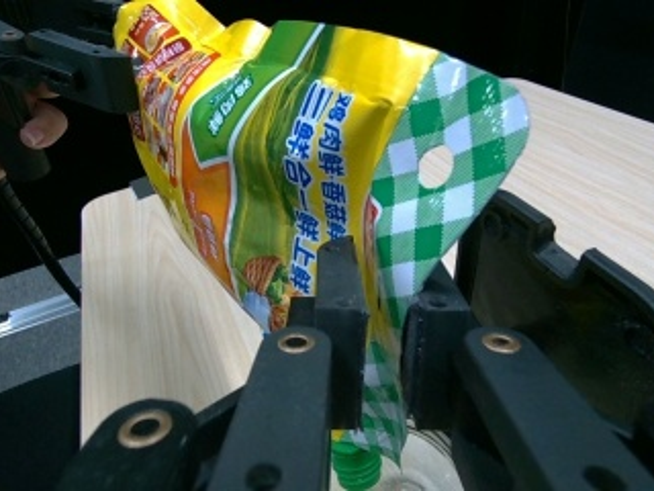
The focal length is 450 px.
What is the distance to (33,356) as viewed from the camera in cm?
114.5

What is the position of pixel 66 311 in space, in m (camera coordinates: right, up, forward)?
(-0.733, -0.187, 1.252)

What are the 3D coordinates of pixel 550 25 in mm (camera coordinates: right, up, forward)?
(659, 648, 1289)

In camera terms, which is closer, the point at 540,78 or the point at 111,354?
the point at 111,354

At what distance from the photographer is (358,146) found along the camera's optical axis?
0.084m

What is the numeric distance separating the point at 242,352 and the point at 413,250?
24.2cm

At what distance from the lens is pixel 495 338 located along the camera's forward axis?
69 mm

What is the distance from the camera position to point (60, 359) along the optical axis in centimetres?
113.3

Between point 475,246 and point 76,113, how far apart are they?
117.8cm

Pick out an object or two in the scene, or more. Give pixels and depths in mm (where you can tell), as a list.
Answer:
- green cap [356,463]
- pouch [309,172]: 95 mm

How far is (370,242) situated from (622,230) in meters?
0.350

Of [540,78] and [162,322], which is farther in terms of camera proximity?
[540,78]

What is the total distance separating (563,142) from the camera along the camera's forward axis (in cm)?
47.1

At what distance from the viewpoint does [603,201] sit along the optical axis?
38.2cm

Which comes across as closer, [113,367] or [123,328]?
[113,367]

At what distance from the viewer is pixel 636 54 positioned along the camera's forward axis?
1265 mm

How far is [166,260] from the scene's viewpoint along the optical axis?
38.5cm

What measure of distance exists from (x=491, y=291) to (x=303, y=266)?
2.54 inches
